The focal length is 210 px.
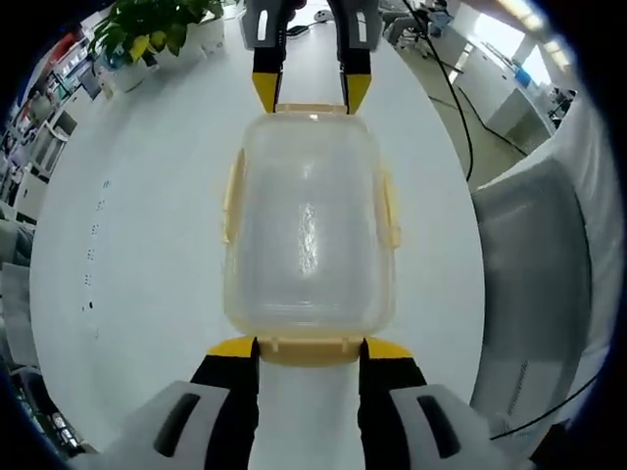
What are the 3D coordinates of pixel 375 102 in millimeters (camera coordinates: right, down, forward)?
(108, -232, 272)

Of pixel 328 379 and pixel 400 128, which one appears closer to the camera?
pixel 328 379

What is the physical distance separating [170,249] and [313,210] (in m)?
0.169

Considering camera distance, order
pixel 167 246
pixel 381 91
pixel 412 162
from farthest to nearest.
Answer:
pixel 381 91 → pixel 412 162 → pixel 167 246

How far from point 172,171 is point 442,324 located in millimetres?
396

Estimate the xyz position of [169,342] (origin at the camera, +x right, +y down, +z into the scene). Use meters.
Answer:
(-0.160, 0.113, 0.176)

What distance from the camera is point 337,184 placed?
20.4cm

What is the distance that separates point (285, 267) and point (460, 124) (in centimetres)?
213.1

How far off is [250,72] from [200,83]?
0.107 metres

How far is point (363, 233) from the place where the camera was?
7.48 inches

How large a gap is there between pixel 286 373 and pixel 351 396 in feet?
0.244

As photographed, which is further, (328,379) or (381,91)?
(381,91)

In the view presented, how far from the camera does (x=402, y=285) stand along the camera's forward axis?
204mm

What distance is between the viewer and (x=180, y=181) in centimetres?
22.3

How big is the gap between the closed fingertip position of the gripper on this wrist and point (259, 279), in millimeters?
69

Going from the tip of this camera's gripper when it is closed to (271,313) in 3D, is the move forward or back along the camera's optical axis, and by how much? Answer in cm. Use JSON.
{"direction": "forward", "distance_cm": 4.3}

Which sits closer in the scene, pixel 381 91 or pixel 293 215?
pixel 293 215

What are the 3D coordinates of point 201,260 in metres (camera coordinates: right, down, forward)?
(-0.117, 0.020, 0.201)

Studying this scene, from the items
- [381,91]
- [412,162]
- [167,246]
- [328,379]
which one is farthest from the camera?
[381,91]

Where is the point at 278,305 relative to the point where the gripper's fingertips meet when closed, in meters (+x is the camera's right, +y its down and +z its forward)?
(-0.024, 0.002, 0.045)

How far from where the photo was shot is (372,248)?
18.6 centimetres

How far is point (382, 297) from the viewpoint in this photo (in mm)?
182

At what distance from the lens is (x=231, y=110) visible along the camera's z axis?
25.7 centimetres

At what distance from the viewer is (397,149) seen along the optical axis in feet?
0.813

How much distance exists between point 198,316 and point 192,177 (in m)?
0.169

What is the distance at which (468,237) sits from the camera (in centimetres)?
22.1

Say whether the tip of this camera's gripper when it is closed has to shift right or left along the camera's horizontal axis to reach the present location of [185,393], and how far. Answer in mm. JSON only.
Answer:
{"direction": "left", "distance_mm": 41}
